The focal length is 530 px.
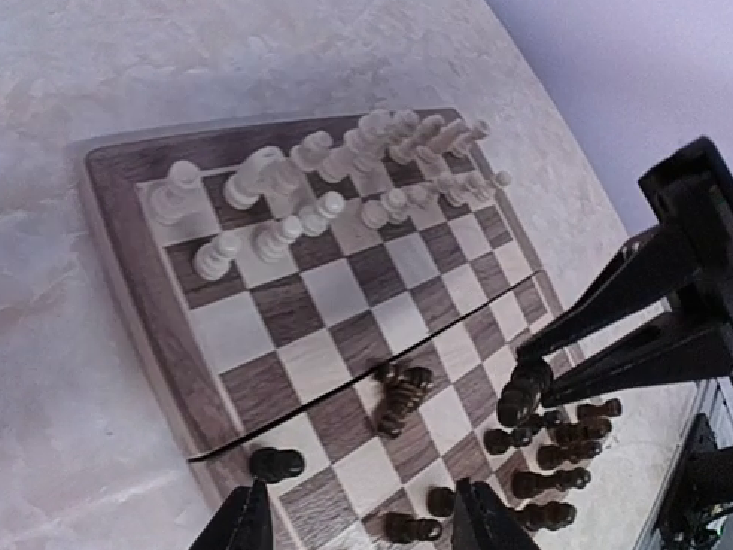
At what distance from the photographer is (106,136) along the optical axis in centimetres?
24.4

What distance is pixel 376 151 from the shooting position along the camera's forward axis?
0.298 metres

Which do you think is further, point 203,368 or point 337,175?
point 337,175

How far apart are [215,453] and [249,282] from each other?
0.079m

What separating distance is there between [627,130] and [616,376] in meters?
0.545

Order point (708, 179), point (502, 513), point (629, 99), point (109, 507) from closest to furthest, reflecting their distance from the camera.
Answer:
point (502, 513) < point (708, 179) < point (109, 507) < point (629, 99)

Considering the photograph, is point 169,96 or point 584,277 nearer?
point 169,96

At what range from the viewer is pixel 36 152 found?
0.217m

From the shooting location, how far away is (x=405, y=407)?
250 millimetres

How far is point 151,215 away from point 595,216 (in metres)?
0.479

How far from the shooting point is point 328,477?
0.738 ft

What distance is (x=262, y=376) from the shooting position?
0.225 metres

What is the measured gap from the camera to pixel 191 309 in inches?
8.51

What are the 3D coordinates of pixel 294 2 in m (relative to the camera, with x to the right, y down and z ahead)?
(-0.056, -0.213, 0.372)

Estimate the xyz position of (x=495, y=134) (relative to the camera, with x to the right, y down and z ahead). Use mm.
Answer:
(122, -130, 473)

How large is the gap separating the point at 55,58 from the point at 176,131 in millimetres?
83

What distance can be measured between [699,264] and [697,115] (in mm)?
520

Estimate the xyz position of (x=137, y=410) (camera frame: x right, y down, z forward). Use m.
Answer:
(-0.099, 0.060, 0.210)

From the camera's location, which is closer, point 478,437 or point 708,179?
point 708,179

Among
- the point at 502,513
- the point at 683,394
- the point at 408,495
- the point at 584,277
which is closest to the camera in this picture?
the point at 502,513

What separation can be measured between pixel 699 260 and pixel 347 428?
0.167 m

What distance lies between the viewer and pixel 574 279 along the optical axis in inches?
18.28

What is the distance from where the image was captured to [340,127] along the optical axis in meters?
0.312
